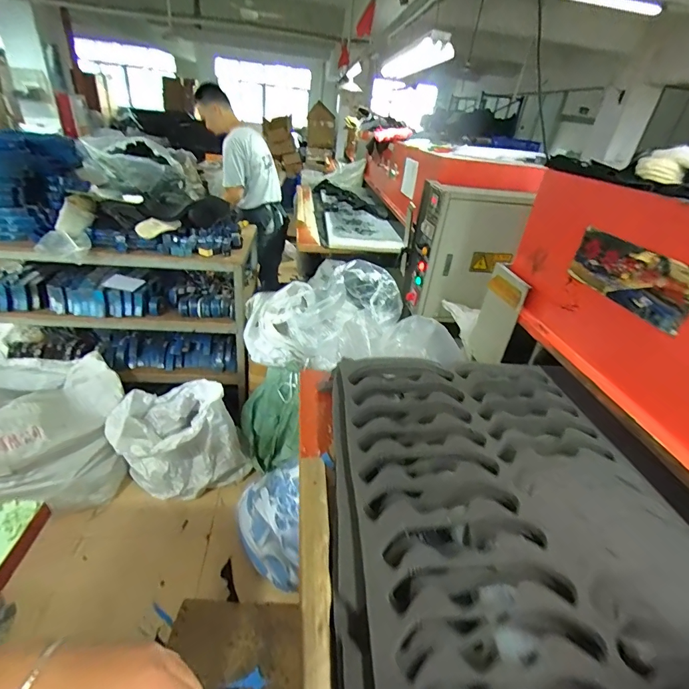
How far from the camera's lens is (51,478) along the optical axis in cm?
142.9

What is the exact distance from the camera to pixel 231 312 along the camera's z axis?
1701mm

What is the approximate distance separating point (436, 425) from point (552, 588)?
29.2 centimetres

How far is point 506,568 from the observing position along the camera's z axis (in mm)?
474

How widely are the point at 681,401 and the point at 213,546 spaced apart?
1604 mm

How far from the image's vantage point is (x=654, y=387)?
617mm

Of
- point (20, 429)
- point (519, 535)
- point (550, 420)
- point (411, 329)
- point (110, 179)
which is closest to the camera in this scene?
point (519, 535)

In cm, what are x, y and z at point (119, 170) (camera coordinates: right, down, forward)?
(-123.6, -95.4, 206.1)

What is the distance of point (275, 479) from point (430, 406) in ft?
2.909

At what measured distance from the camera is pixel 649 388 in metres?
0.629

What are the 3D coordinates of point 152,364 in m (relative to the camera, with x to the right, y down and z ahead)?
(-0.913, 0.093, 1.788)

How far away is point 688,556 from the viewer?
493 millimetres

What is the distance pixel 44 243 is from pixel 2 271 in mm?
299

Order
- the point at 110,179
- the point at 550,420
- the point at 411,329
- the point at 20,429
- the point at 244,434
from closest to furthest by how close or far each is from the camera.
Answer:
the point at 550,420 < the point at 411,329 < the point at 20,429 < the point at 244,434 < the point at 110,179

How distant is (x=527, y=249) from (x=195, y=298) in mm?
1311

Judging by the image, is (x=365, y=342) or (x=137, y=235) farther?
(x=137, y=235)

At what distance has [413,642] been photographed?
408 millimetres

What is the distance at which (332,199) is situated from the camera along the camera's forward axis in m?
2.669

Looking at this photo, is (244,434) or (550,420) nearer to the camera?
(550,420)

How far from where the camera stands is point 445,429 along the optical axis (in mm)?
682

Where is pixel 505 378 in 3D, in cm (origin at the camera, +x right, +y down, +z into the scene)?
(35.4, 7.4, 82.8)

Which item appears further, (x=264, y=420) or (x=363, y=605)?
(x=264, y=420)

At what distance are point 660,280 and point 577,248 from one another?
214 mm
